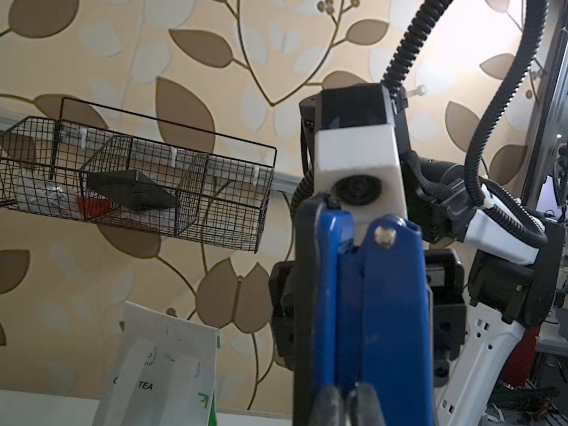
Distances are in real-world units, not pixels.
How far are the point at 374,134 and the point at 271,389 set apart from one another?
28.35 inches

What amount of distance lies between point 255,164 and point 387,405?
59.2 cm

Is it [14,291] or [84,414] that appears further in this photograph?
[14,291]

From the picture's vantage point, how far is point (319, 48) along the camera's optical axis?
0.654m

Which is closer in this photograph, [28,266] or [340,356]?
[340,356]

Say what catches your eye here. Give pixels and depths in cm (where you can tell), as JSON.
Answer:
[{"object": "blue stapler", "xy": [385, 314]}, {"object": "green-and-white bag", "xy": [152, 413], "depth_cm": 43.2}]

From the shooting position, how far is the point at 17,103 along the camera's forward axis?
682mm

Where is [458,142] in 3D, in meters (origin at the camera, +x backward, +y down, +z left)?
(-0.677, -0.135, -0.360)

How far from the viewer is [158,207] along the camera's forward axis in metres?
0.605

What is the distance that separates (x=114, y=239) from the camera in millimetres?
726

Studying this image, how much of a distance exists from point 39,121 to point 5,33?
142mm

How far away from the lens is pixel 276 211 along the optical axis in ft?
2.341

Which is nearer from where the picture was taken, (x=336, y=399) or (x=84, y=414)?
(x=336, y=399)

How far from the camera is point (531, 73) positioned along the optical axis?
0.647 metres

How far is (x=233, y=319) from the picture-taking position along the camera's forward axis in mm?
747

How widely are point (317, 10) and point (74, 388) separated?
0.802 meters

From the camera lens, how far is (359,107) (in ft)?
0.518

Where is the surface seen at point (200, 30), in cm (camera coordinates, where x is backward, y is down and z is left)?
(-65.6, -30.2, 14.0)
